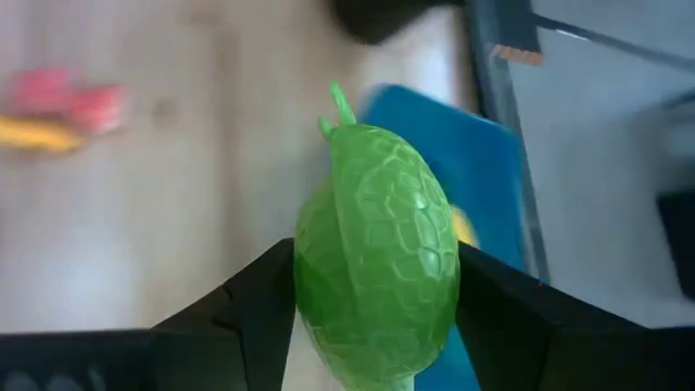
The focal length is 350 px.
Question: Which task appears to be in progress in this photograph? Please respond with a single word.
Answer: Grasping

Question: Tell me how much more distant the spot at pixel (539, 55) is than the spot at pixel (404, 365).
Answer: ~166.4 centimetres

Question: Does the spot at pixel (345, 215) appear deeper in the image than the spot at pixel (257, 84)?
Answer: no

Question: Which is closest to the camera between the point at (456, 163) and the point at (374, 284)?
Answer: the point at (374, 284)

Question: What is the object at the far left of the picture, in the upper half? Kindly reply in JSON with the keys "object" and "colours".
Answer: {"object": "blurry lumpy item or group of items", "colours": ["pink", "yellow"]}

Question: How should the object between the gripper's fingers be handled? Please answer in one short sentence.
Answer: It should be held firmly enough not to slip, but without squeezing so hard that it is crushed.

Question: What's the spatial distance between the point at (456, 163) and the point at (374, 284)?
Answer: ~25.3 centimetres

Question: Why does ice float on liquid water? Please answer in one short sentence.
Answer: Ice floats because it is less dense than liquid water.

